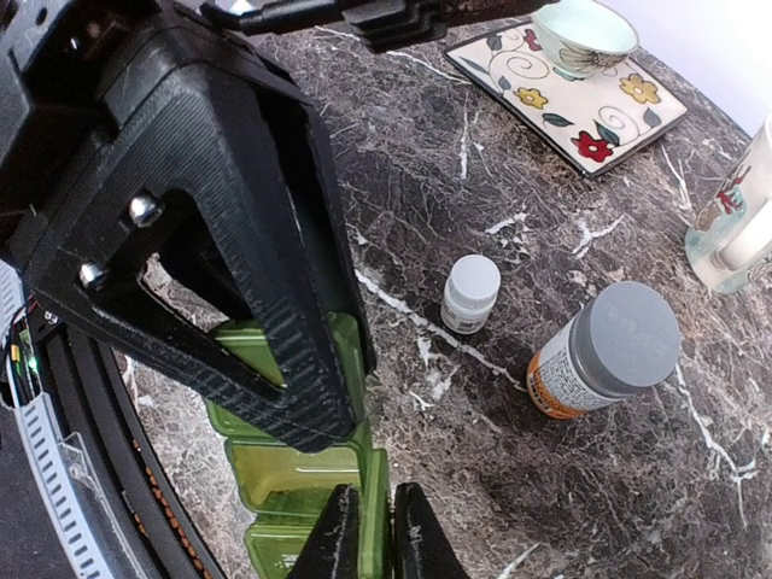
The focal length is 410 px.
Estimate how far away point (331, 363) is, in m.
0.08
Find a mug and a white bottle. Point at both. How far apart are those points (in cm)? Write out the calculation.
Mug: pixel (727, 223), depth ≈ 22.5 cm
White bottle: pixel (473, 284), depth ≈ 22.9 cm
Offset across the image ≈ 21.0 cm
Depth offset = 22.9 - 22.5 = 0.4 cm
Distance = √(offset across the image² + depth offset²) = √(21.0² + 0.4²) = 21.0 cm
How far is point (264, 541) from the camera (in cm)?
10.2
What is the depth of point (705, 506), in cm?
20.7
